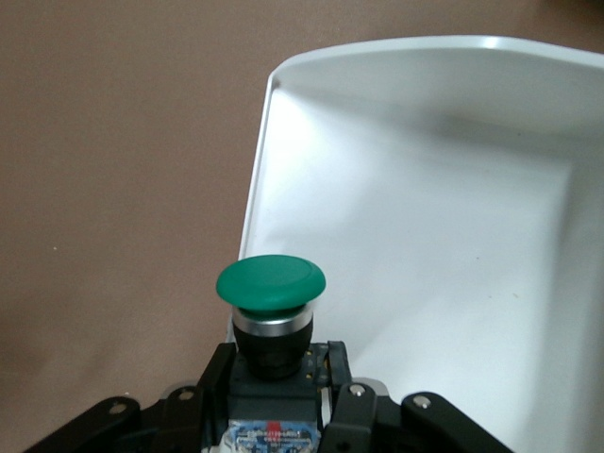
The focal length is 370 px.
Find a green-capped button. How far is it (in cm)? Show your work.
Pixel: (265, 282)
Edges: (217, 283), (325, 283)
Size in pixels = 325 - 217 = 108 px
Physical size ~ 3.7 cm
Distance from the camera = focal length * physical size / size in pixels = 370 * 3.7 / 108 = 12.7 cm
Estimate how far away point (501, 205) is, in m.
0.187
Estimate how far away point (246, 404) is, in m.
0.125
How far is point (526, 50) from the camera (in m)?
0.117
